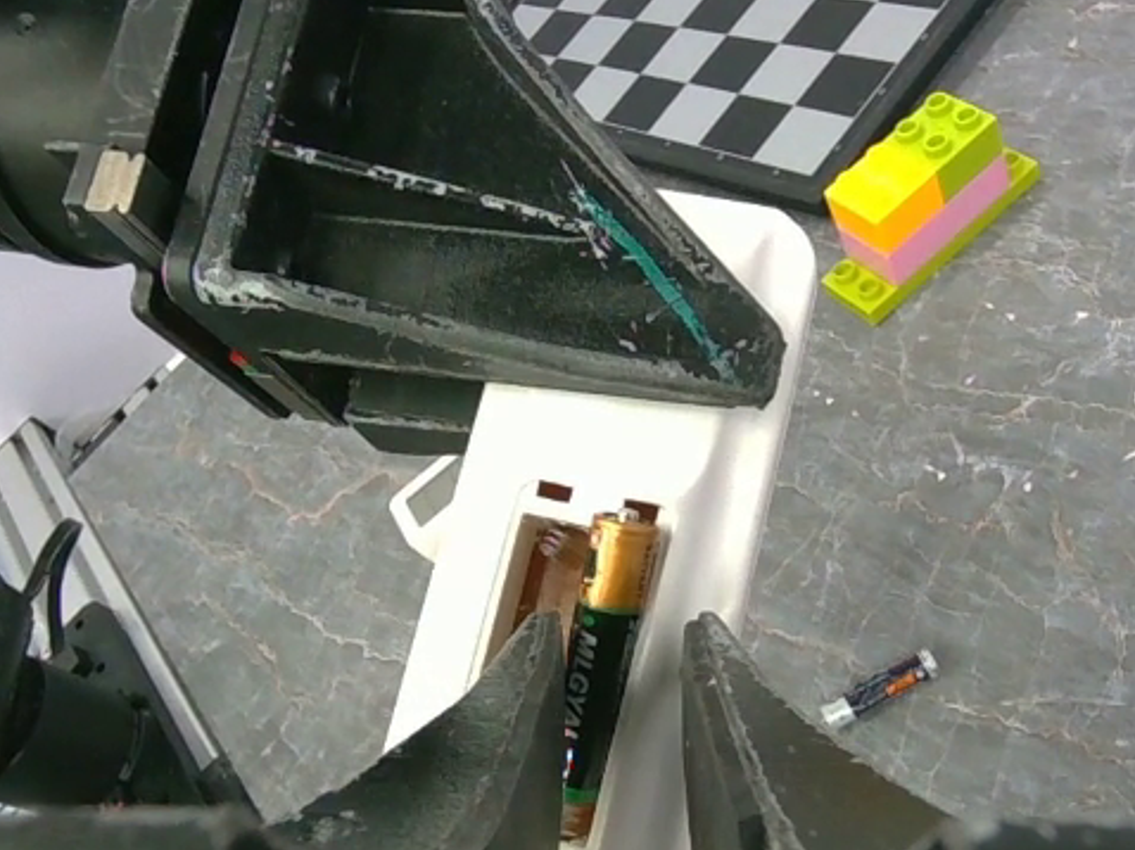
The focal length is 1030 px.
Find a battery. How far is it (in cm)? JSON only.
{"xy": [616, 585], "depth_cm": 14.4}
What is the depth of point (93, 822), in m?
0.035
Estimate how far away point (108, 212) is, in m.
0.137
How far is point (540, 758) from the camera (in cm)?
10.4
